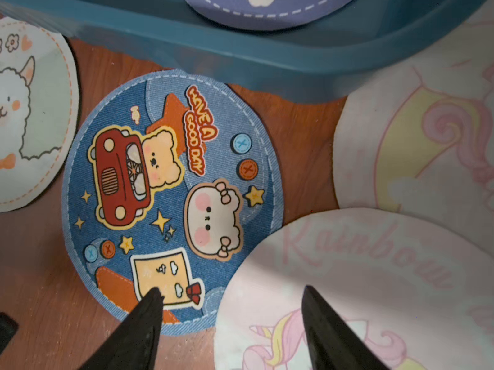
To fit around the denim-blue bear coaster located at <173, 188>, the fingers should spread 6.4 inches.
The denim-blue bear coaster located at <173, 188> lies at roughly 6.0 inches from the camera.
